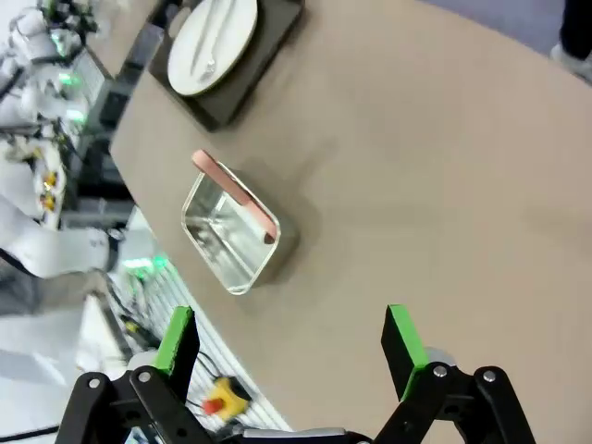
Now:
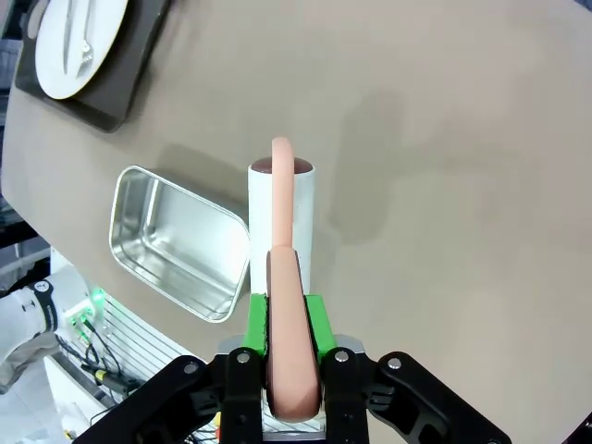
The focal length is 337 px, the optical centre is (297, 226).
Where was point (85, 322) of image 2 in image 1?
[139, 278]
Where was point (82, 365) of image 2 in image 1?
[119, 313]
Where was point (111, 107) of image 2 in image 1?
[218, 114]
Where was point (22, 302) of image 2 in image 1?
[94, 239]
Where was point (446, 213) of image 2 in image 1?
[433, 267]
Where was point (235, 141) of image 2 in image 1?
[297, 168]
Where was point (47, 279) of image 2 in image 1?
[123, 232]
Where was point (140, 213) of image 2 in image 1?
[214, 199]
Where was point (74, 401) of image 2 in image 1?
[98, 342]
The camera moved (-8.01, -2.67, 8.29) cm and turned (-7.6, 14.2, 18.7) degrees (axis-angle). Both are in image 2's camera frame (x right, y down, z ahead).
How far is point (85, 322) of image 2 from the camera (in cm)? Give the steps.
In image 1: (139, 278)
Lens distortion: too large to triangulate
Depth by eye ~ 67.4 cm
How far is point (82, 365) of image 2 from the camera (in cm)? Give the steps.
In image 1: (119, 313)
Lens distortion: too large to triangulate
Depth by eye ~ 77.0 cm
